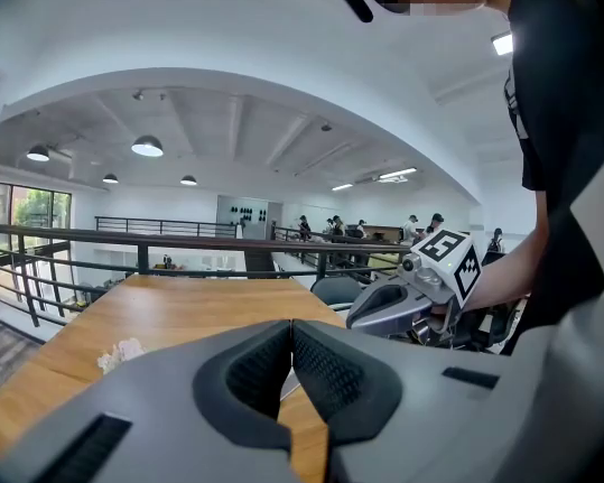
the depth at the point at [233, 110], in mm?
2862 mm
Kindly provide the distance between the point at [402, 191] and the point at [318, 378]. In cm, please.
585.0 cm
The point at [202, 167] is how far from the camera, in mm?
4483 mm
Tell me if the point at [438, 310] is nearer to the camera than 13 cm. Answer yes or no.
No
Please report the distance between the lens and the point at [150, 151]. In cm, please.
202.1 cm
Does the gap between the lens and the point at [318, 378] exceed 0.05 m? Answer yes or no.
Yes
